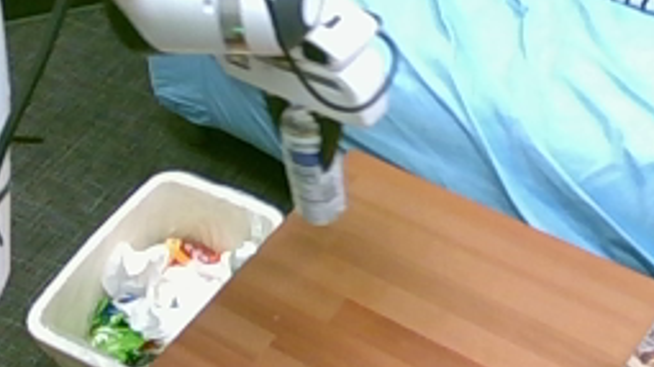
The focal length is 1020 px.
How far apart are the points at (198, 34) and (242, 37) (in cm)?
3.7
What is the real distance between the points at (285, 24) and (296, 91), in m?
0.202
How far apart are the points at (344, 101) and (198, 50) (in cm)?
17.9
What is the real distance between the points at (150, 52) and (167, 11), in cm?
5.0
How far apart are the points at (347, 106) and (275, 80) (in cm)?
9.3
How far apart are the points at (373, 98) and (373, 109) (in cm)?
1.1
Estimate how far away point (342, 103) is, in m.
0.992
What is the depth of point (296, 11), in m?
0.827
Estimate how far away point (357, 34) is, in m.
0.945
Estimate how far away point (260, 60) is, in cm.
103.4
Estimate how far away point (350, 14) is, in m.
0.959
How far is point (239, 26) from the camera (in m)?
0.835
